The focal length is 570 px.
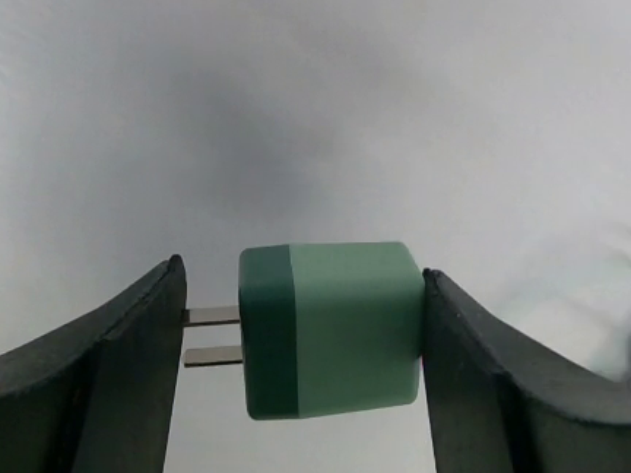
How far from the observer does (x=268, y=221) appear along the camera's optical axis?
0.830 ft

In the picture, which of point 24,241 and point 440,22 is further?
point 440,22

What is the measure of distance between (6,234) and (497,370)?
0.641ft

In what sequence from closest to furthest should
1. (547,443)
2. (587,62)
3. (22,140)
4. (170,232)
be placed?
(547,443)
(22,140)
(170,232)
(587,62)

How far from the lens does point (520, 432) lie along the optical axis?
73mm

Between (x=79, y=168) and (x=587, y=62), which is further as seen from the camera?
(x=587, y=62)

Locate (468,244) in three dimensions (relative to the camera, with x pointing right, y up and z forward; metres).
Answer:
(0.081, -0.004, 0.302)

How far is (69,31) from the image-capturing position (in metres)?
0.20

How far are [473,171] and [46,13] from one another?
19.9 cm

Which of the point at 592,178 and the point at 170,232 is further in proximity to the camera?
the point at 592,178

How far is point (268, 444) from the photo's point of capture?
1.009 ft

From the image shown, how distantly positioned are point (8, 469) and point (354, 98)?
203 mm

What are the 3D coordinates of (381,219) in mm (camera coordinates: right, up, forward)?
(32, 8, 275)

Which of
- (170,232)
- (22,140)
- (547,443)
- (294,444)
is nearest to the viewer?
(547,443)

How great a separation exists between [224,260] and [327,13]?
0.11m

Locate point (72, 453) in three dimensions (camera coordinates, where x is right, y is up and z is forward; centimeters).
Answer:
(-3.4, -3.1, 8.2)

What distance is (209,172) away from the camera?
9.24 inches

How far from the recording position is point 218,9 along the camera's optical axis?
0.21 m

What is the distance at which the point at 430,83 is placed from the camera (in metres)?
0.25

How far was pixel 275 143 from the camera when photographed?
0.786 feet

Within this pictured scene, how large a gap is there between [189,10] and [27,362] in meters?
0.16

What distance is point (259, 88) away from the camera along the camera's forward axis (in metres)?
0.23

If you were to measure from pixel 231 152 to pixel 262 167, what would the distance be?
15 mm
